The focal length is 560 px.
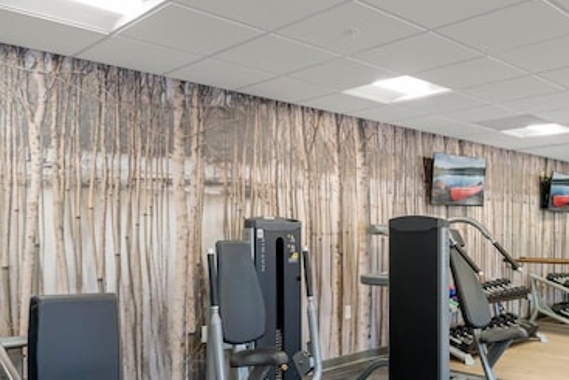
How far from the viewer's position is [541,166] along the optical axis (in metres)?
8.55

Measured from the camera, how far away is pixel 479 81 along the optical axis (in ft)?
15.0

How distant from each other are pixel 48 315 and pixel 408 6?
248 cm

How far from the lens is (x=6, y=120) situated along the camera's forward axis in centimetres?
370

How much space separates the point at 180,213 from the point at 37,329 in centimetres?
186

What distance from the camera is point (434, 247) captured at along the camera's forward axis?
14.0 feet

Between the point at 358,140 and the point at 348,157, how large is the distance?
0.27 m

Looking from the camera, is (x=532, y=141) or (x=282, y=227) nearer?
(x=282, y=227)

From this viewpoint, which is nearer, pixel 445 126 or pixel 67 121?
pixel 67 121

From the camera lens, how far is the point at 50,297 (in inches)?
111

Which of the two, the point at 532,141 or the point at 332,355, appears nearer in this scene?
the point at 332,355

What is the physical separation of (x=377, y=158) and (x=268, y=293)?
2.38m

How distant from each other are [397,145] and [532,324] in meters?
2.68

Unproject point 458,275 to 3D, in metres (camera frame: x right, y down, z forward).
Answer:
(1.43, 0.70, 4.48)

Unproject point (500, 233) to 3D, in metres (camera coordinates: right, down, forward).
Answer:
(2.99, 0.61, 7.61)

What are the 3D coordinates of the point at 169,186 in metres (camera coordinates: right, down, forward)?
(-0.89, -0.02, 4.41)

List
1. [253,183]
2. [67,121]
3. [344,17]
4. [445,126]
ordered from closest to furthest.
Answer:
1. [344,17]
2. [67,121]
3. [253,183]
4. [445,126]

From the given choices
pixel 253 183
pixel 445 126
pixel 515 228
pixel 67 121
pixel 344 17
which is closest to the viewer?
pixel 344 17

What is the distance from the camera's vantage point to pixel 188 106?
460cm

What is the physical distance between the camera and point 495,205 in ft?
24.9

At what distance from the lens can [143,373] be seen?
4124mm

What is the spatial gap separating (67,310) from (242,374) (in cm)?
159

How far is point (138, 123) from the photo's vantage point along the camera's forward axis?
429cm
